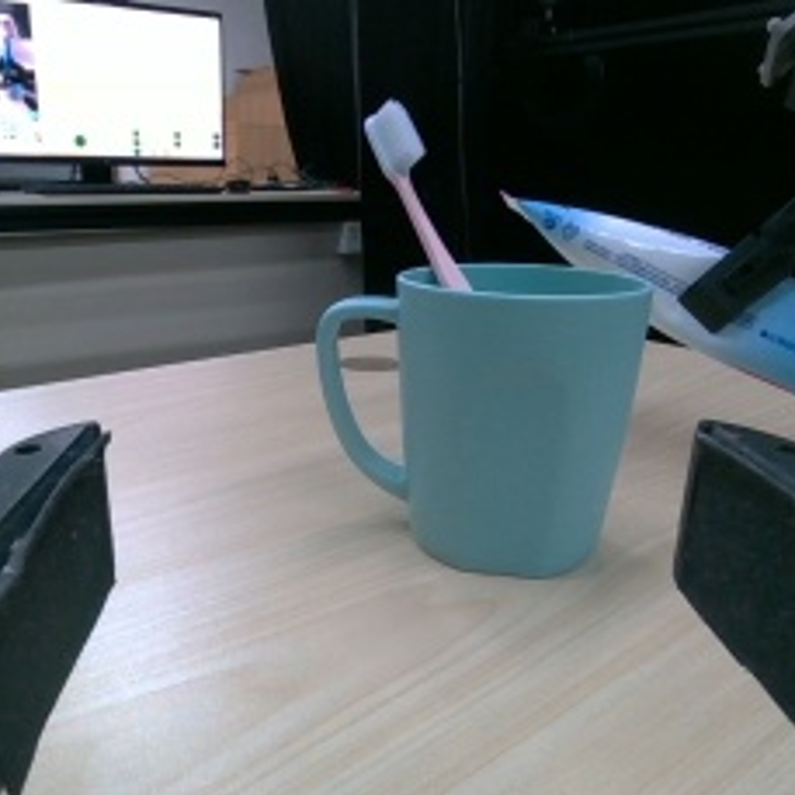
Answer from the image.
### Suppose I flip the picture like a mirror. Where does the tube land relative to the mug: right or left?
left

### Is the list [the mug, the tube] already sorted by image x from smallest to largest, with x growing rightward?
yes

